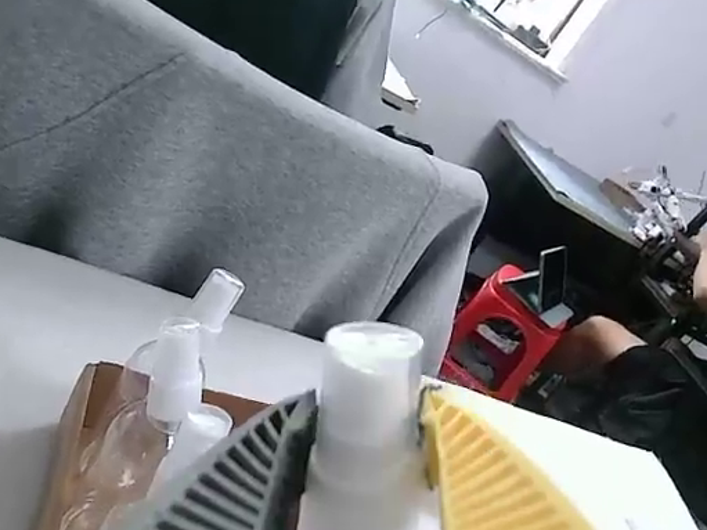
Is the separation between the spot at pixel (341, 205) and the camera under 1 ft? no
The spot at pixel (472, 219) closer than the spot at pixel (644, 215)? yes
Estimate the camera's range to the spot at pixel (561, 53). In feet, please. Roughly is fine. 8 ft
